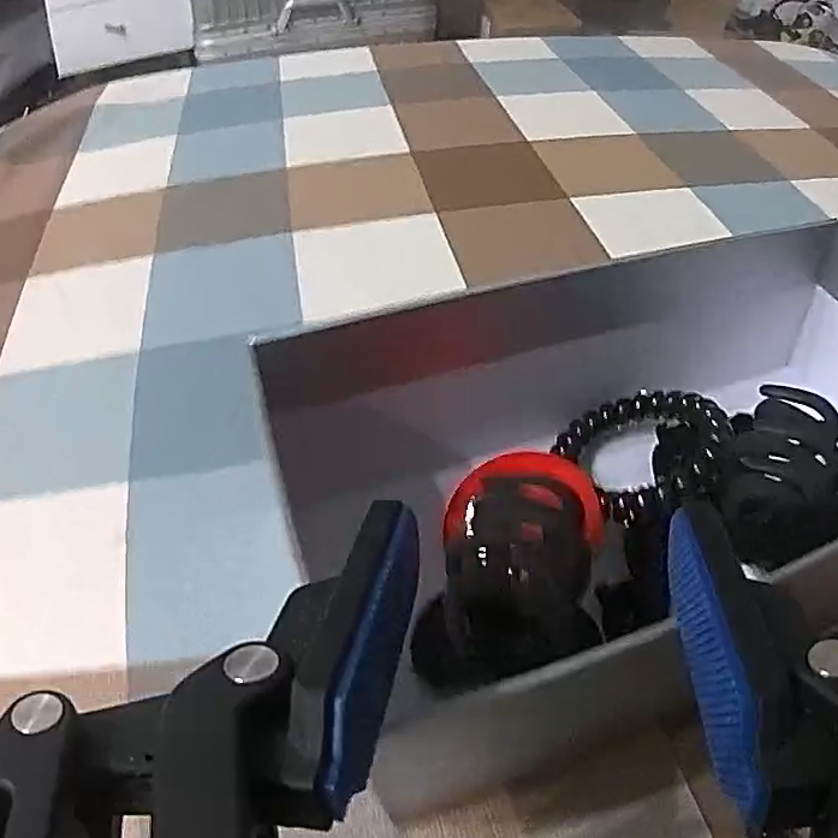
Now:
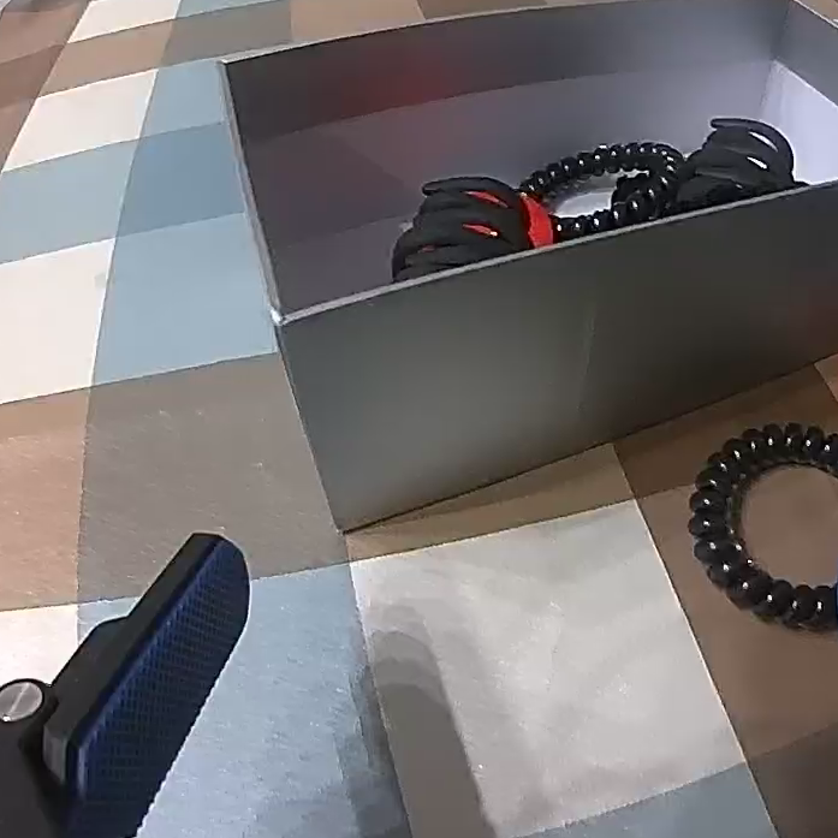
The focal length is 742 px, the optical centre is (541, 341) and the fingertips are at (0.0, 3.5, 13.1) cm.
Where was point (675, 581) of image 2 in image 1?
out of view
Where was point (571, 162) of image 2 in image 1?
[610, 409]
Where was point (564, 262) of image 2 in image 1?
[639, 654]
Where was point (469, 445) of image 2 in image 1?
[528, 755]
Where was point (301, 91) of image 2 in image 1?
[331, 362]
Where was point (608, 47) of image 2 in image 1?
[648, 298]
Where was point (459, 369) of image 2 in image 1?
[531, 727]
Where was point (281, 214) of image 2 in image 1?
[308, 482]
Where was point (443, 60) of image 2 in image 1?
[478, 327]
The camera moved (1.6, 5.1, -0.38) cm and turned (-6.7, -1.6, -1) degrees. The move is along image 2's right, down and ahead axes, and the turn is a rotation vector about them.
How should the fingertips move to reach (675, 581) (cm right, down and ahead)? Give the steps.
Same point in image 1: out of view, so can't triangulate
Depth ~ 14.9 cm
Right of the camera ~ 2.8 cm
Down from the camera ~ 5.1 cm
Offset = (right, down, depth) - fingertips = (2.8, 5.1, 14.9) - (0.0, 3.5, 13.1) = (2.8, 1.6, 1.8) cm
Between the fingers? no
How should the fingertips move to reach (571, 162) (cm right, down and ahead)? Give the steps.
Same point in image 1: (610, 409)
Lens distortion: small
Corrected for the turn = (610, 409) rotated by (6.7, 1.6, 1) degrees = (630, 323)
Shift in y = 323 - 162 = 161 px
Pixels from centre = 323 - 341 = -18 px
Depth = (focal length * move down - pixels from centre * move ahead) / shift = (742 * 5.1 - (-18) * (-0.38)) / 161 = (3784.2 - 6.84) / 161 = 3777.36 / 161 = 23.5 cm
Right of the camera = (x - centre x) * depth / focal length = (571 - 541) * 23.5 / 742 = 1.0 cm
Down from the camera = (y - centre y) * depth / focal length = (162 - 341) * 23.5 / 742 = -5.7 cm
Offset = (right, down, depth) - fingertips = (1.0, -5.7, 23.5) - (0.0, 3.5, 13.1) = (1.0, -9.2, 10.4) cm
Between the fingers? no
